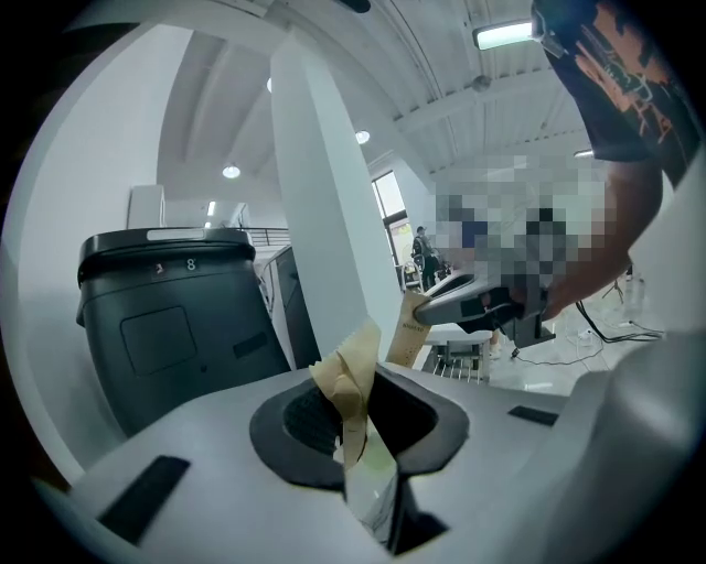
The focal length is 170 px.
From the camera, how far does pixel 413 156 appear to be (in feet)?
8.532

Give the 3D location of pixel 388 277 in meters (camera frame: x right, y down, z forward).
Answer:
(0.103, -0.005, 0.474)

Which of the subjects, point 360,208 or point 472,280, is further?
point 360,208

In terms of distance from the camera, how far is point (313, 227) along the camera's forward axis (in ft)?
1.461

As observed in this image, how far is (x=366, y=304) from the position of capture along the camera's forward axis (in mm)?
388

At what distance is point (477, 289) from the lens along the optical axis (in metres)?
0.148

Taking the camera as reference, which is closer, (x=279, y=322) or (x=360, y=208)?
(x=360, y=208)

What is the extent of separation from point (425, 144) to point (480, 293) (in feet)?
11.802

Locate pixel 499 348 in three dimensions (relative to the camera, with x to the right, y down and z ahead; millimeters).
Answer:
(1440, 694, 1258)

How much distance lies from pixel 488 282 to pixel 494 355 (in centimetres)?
176.8

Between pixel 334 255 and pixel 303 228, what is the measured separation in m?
0.148

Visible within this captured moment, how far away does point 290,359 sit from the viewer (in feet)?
2.966

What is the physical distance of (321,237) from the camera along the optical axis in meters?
0.434

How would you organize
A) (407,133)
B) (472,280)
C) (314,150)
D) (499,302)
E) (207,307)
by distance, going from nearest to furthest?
(499,302) → (472,280) → (207,307) → (314,150) → (407,133)

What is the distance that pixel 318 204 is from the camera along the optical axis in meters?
0.420

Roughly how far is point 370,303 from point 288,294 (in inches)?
22.27

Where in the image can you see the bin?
[166,331]

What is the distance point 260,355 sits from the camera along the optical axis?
1.432 feet
